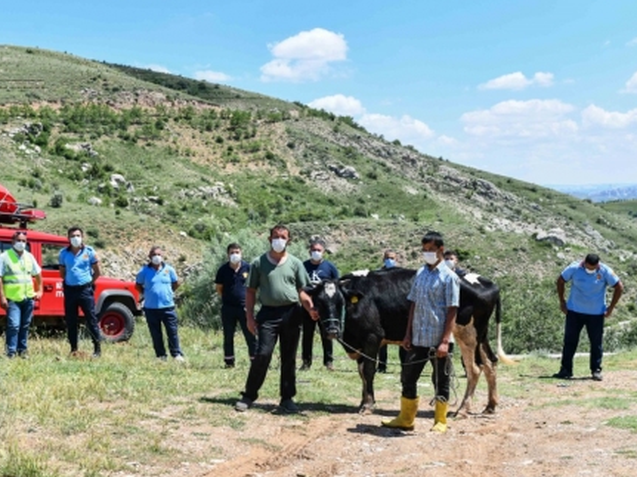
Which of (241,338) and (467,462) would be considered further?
(241,338)

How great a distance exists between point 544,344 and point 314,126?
51.9 m

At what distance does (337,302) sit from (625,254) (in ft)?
179

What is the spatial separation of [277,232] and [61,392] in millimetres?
2927

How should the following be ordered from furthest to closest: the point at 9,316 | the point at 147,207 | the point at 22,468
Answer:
the point at 147,207 → the point at 9,316 → the point at 22,468

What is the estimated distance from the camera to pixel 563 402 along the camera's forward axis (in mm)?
10604

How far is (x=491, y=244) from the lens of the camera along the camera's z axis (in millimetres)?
44224

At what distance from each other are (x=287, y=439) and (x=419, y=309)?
191cm

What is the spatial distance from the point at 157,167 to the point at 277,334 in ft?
146

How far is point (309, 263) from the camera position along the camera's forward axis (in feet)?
42.0

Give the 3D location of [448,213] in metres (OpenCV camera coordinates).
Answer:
(9.01, -1.74, 57.38)

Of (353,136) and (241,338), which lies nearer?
(241,338)

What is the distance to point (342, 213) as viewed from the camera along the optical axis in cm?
5164

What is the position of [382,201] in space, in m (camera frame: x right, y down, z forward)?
(4.43, -2.57, 57.85)

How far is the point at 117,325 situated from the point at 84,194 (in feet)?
94.2

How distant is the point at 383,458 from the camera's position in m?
7.70

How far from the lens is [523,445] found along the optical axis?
26.9 feet

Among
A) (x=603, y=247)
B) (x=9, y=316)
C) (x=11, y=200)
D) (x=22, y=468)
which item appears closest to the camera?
(x=22, y=468)

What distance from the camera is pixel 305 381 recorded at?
11.9 m

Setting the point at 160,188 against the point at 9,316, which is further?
the point at 160,188

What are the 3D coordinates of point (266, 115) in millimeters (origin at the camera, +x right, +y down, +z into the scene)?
(-4388, -10411, 70640)

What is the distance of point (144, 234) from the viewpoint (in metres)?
39.1

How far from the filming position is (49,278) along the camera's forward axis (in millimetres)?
15862
